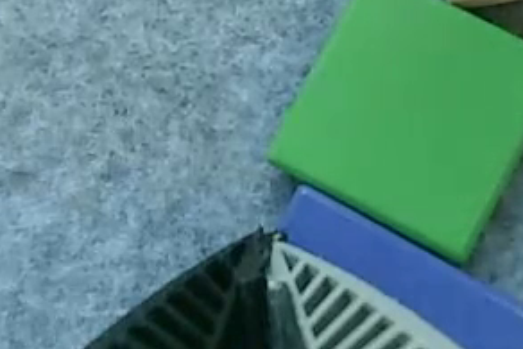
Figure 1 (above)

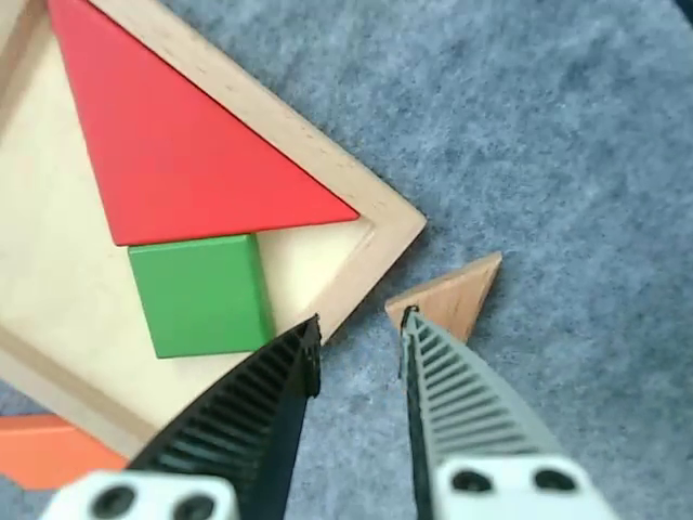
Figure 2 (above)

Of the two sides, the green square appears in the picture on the left.
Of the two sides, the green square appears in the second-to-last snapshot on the right.
